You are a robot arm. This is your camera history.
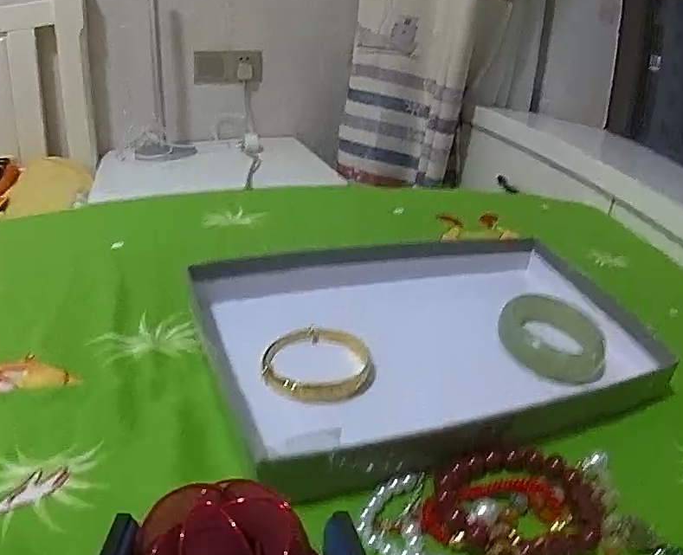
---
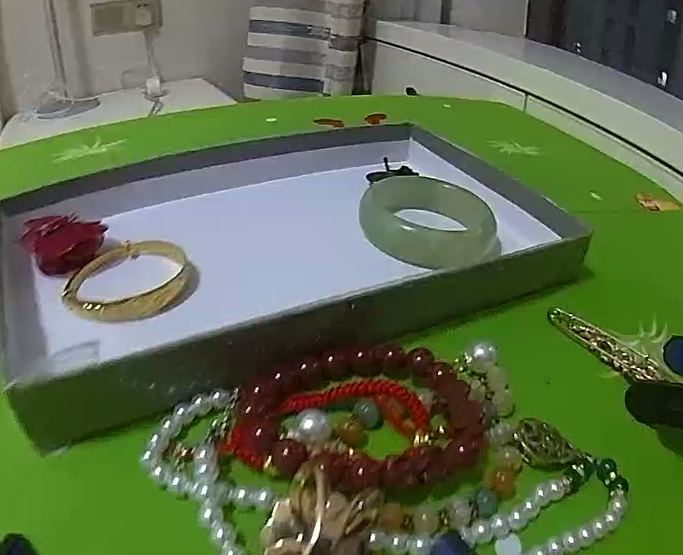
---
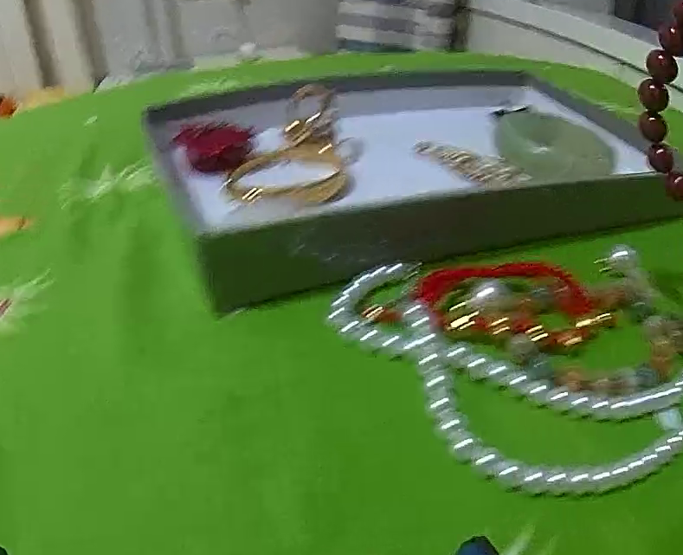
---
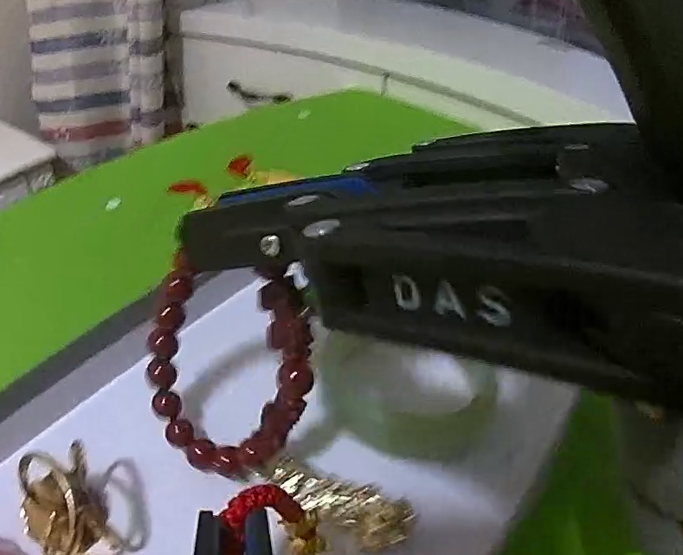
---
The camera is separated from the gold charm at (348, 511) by 17 cm.
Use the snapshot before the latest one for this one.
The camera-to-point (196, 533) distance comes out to 12 cm.
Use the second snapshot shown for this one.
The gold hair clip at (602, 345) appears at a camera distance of 24 cm.
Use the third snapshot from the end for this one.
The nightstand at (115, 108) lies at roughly 108 cm from the camera.
